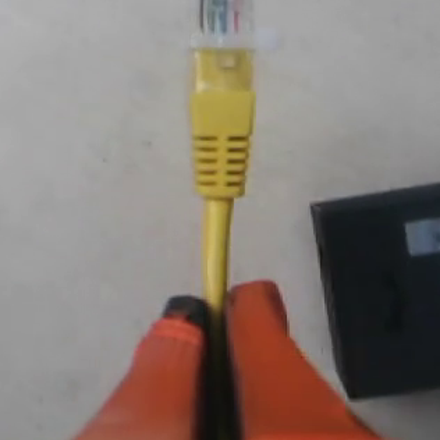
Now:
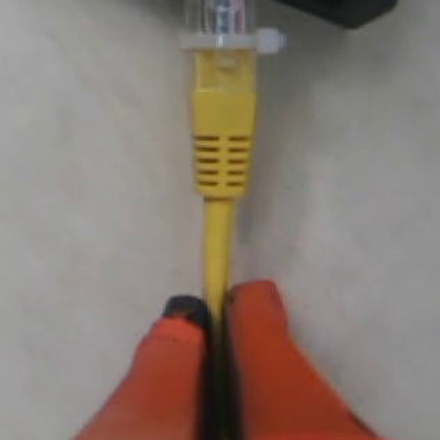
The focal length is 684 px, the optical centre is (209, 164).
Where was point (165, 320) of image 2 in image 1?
on the gripper
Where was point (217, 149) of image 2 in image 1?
moved
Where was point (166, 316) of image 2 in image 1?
on the gripper
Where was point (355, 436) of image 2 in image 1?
on the gripper
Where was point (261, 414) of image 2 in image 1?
on the gripper
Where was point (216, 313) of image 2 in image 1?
on the gripper
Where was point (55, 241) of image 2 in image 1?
out of view
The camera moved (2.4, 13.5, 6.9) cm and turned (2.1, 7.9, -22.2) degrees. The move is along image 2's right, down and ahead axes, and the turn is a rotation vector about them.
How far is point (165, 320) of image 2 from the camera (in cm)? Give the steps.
Match in image 1: it moves with the camera, so can't triangulate
Depth ≈ 10.5 cm
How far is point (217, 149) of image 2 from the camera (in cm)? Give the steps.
Match in image 1: it moved, so can't triangulate
Depth ≈ 11.7 cm
